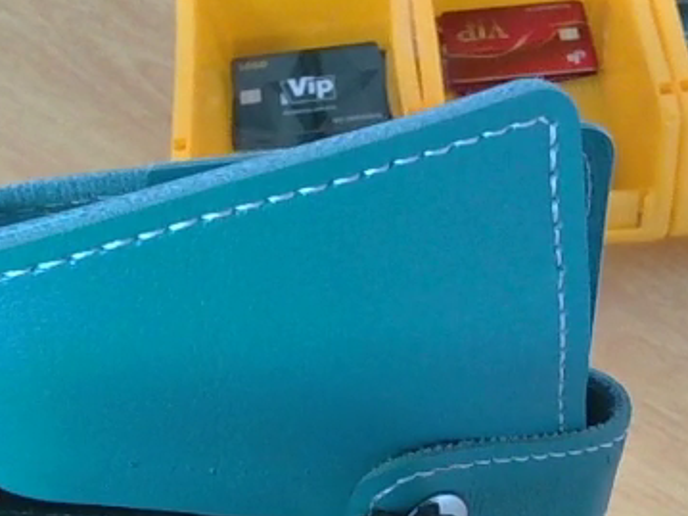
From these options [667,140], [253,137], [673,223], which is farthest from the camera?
[253,137]

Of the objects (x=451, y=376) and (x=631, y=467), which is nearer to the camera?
(x=451, y=376)

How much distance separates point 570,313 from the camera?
8.0 centimetres

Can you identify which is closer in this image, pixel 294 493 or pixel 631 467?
pixel 294 493

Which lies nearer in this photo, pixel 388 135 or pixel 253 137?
pixel 388 135

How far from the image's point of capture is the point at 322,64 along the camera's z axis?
1.396ft

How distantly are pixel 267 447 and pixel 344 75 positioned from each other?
14.19 inches

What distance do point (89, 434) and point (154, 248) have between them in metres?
0.023

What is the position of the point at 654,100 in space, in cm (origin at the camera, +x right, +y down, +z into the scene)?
(14.6, -7.4, 34.5)

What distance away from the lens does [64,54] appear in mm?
485

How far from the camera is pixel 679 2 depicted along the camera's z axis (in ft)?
1.389

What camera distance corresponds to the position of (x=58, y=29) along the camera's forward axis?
49.1 centimetres

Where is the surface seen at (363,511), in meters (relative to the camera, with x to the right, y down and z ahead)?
(0.002, 0.031, 0.091)

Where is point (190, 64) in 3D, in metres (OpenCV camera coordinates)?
(-0.074, -0.094, 0.378)

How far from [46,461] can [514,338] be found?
0.050 m

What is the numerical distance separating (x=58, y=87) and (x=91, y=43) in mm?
35

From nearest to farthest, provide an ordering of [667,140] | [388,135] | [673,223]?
[388,135] → [667,140] → [673,223]

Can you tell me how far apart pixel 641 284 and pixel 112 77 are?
0.334 meters

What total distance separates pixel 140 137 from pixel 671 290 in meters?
0.314

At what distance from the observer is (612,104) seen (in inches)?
16.30

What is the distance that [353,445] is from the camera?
8.4 centimetres

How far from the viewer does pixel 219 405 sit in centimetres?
7.9

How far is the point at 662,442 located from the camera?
0.363 m
